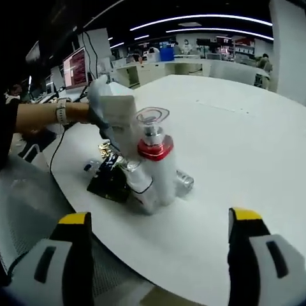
Tell me the distance from the viewpoint to the black packet located at <109, 182>. Answer: 28.8 centimeters
What's the range from the camera to the surface at <270, 193>? Answer: 18.7 centimeters
How far from the surface at <208, 103> is the black packet located at <109, 182>? Answer: 49.5 centimeters
what is distance of the surface at <177, 213> to the camera Answer: 21.4 centimeters
